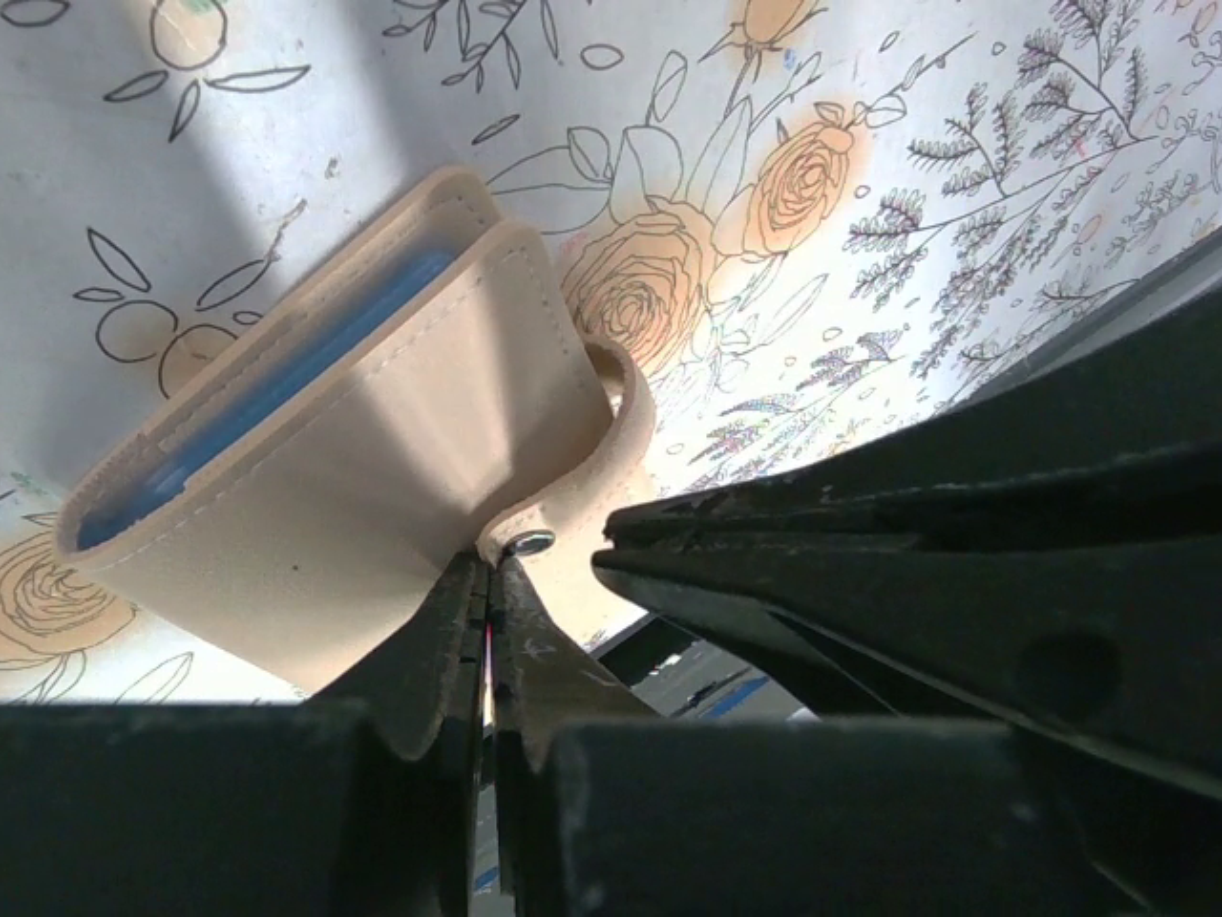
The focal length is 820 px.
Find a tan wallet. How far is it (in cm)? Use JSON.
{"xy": [461, 440], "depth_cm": 12.6}
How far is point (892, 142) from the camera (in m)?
0.163
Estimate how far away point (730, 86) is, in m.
0.132
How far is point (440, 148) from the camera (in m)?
0.112
